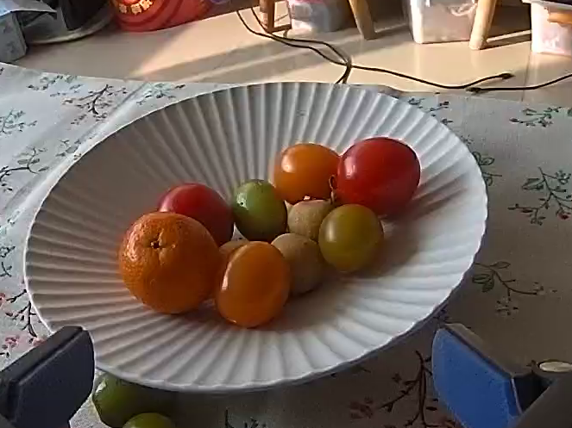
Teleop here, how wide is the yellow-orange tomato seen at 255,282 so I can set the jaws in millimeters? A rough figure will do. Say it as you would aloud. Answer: Twenty-six millimetres
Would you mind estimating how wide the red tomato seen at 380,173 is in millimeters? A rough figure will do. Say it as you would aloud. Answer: Thirty-four millimetres
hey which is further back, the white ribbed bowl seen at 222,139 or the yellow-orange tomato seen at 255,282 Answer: The white ribbed bowl
